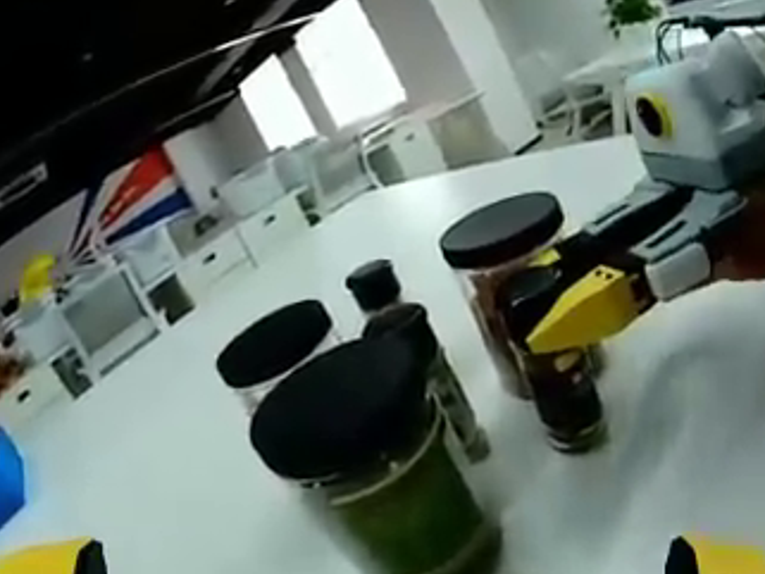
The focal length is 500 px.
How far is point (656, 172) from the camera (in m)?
0.27
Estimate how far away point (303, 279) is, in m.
0.91
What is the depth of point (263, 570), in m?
0.31
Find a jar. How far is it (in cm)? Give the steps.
Position in the image: (296, 332)
Opposite edges: (230, 385), (324, 308)
Apparent size = sqrt((324 - 230)^2 + (385 - 308)^2) = 122 px
Real size ≈ 7.9 cm
Depth = focal length * real size / apparent size = 500 * 7.9 / 122 = 32.4 cm
